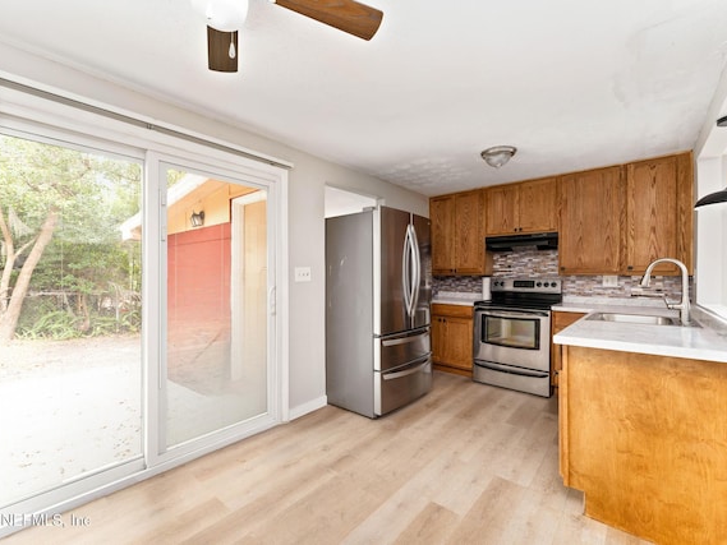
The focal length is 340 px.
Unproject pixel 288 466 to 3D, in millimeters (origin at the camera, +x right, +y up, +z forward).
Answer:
(-482, -1235, 2187)

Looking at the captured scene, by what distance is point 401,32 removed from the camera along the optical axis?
1.49 meters

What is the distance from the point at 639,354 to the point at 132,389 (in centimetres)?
275

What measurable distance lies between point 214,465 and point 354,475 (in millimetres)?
907

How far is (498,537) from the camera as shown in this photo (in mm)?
1609

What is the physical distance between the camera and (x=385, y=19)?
1.41 metres

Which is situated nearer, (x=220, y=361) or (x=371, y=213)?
(x=220, y=361)

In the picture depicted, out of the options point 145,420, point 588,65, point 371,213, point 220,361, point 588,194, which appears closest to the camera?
point 588,65

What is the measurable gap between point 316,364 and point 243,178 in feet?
5.61

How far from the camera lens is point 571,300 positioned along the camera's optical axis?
12.7 ft

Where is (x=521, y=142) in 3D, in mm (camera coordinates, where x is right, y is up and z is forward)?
(1275, 1052, 2797)

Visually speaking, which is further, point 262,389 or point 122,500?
point 262,389

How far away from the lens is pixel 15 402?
1657 millimetres

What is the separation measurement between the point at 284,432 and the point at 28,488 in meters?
1.43

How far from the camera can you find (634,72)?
181 cm

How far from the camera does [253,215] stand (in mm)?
2670

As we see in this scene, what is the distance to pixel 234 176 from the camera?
252cm

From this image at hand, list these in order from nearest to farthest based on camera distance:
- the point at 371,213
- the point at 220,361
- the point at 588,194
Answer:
the point at 220,361 < the point at 371,213 < the point at 588,194

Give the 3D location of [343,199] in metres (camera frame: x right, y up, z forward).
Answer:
(-0.30, 1.05, 4.95)

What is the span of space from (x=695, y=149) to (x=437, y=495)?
10.9 ft

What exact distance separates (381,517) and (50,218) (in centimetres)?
229

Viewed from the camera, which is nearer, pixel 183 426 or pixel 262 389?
pixel 183 426

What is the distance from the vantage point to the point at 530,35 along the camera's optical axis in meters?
1.52
